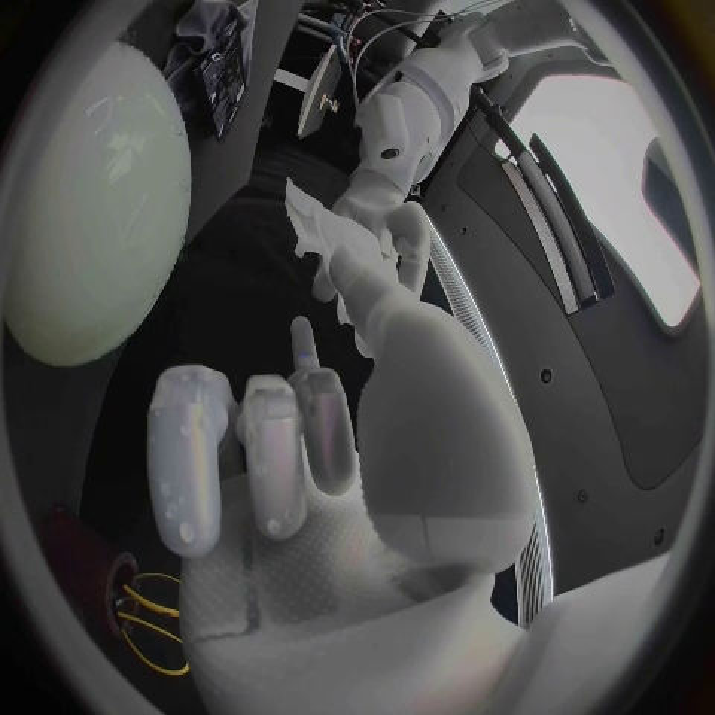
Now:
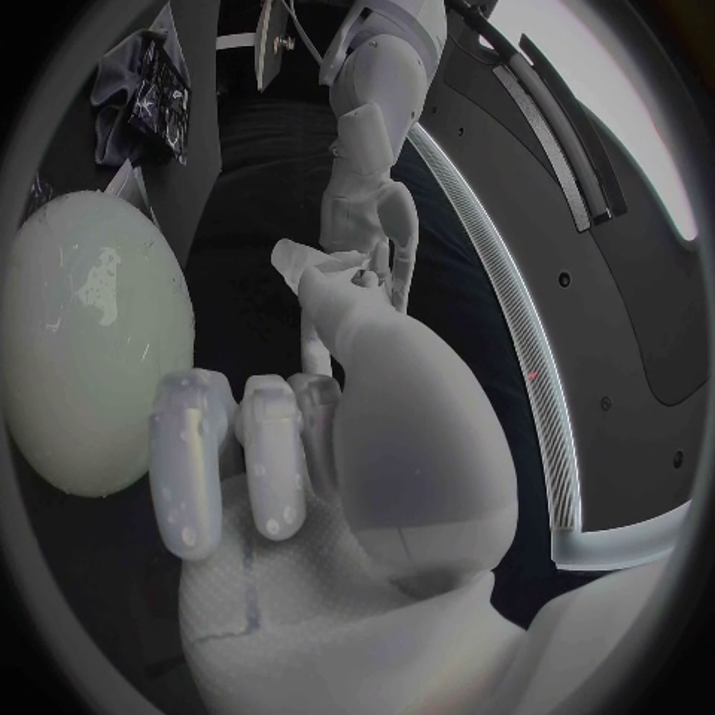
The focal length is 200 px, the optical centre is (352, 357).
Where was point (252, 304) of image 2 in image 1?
[240, 321]
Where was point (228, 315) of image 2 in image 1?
[214, 321]
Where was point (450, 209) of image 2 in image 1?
[445, 301]
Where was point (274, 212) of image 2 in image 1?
[283, 248]
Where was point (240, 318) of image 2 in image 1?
[225, 329]
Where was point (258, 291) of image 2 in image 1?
[249, 312]
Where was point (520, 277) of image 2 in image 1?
[503, 375]
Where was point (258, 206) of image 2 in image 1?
[270, 237]
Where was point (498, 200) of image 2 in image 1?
[490, 300]
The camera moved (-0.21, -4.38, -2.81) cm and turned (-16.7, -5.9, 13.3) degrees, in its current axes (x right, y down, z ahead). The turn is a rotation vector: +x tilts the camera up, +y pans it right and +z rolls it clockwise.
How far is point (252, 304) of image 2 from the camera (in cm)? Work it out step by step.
Same point in image 1: (240, 321)
Lens distortion: too large to triangulate
Depth ≈ 64.0 cm
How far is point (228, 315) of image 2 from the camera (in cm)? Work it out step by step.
Same point in image 1: (214, 321)
Lens distortion: too large to triangulate
Depth ≈ 60.0 cm
